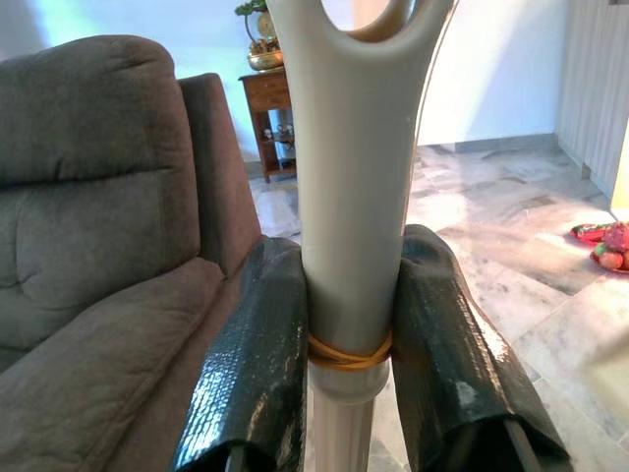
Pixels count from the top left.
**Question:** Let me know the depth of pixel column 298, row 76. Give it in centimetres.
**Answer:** 6.3 centimeters

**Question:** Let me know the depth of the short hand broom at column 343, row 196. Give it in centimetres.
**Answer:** 6.9 centimeters

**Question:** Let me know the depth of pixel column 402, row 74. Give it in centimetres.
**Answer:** 6.1 centimeters

